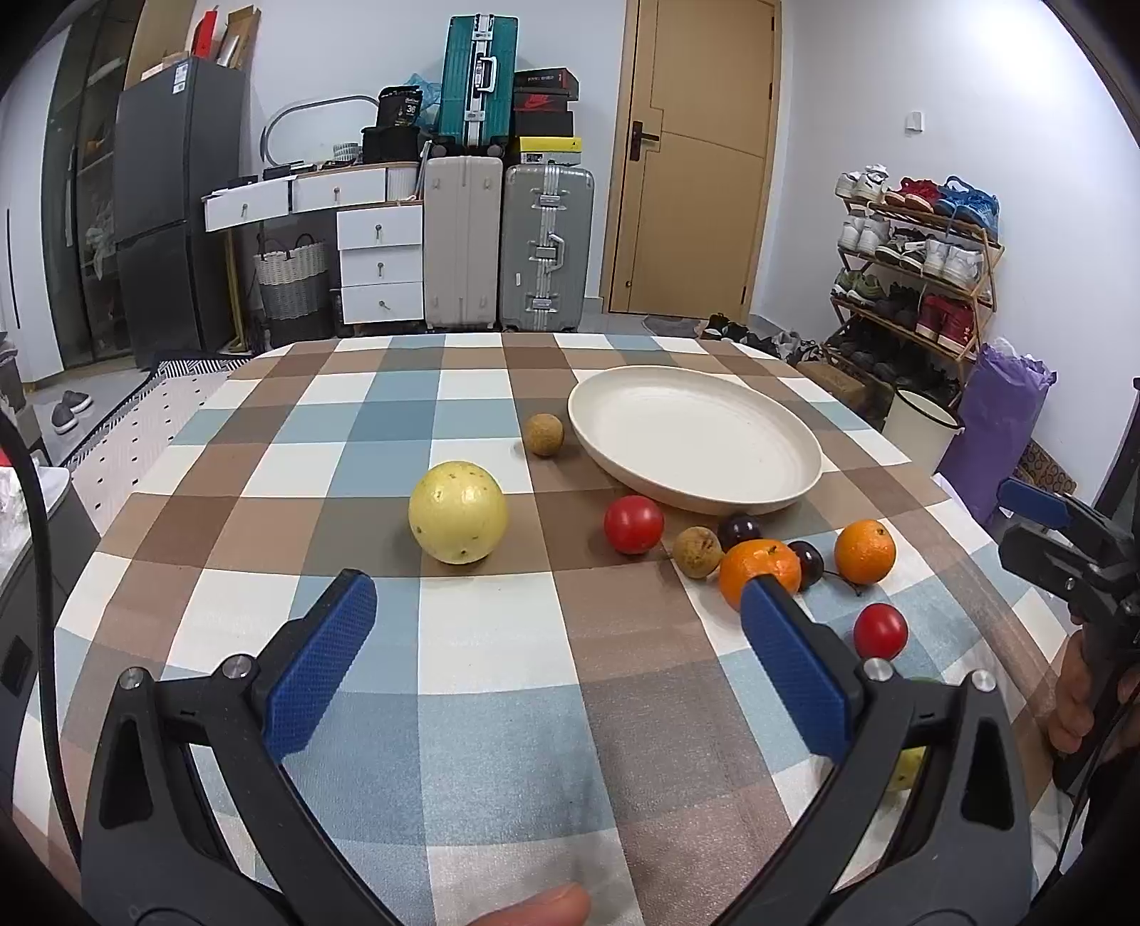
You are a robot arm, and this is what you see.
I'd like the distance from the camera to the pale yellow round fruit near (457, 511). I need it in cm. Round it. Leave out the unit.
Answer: 19
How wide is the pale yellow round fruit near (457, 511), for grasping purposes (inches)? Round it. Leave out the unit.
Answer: 2
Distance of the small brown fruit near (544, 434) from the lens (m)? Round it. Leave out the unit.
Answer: 0.30
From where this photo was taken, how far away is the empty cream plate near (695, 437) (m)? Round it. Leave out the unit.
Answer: 0.34
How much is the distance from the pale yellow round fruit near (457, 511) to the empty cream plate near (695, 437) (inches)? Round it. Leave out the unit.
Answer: 9
